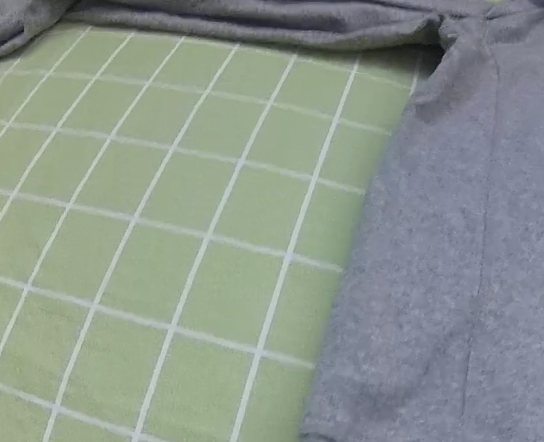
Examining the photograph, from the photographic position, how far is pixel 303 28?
0.318 m

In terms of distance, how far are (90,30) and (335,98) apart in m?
0.191

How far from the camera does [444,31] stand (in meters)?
0.296

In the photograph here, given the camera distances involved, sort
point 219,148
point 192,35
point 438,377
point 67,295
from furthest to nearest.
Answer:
point 192,35, point 219,148, point 67,295, point 438,377

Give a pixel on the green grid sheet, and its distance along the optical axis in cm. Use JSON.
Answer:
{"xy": [86, 235], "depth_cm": 23.4}

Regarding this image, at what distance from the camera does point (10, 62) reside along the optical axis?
31.6 cm

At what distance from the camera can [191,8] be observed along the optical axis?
0.321m

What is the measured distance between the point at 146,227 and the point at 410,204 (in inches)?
5.03

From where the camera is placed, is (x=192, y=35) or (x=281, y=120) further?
(x=192, y=35)

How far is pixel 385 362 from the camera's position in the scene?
0.180 metres

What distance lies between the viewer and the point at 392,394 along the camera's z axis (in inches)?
6.80

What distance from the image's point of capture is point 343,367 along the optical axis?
0.587ft

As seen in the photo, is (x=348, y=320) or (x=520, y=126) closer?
(x=348, y=320)

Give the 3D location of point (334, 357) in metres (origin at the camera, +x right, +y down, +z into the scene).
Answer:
(0.024, 0.052, 0.182)

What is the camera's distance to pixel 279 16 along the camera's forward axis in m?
0.315

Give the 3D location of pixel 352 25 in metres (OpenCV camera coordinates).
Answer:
(0.049, -0.136, 0.315)

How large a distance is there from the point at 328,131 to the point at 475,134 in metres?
0.084

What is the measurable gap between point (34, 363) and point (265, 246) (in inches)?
4.75
